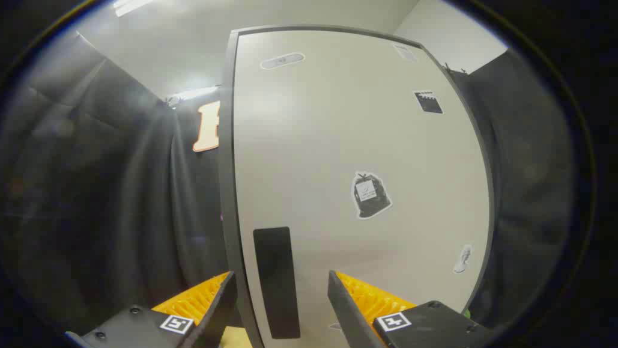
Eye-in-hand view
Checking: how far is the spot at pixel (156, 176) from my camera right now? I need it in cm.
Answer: 66.4 centimetres
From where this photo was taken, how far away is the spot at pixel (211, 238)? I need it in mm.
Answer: 687 millimetres
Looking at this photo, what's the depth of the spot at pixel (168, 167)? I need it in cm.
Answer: 74.1 centimetres
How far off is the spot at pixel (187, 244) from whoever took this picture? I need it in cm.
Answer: 68.2 centimetres
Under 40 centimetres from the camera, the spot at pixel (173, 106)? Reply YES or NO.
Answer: NO
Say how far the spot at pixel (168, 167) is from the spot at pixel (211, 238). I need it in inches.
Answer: 16.8 inches
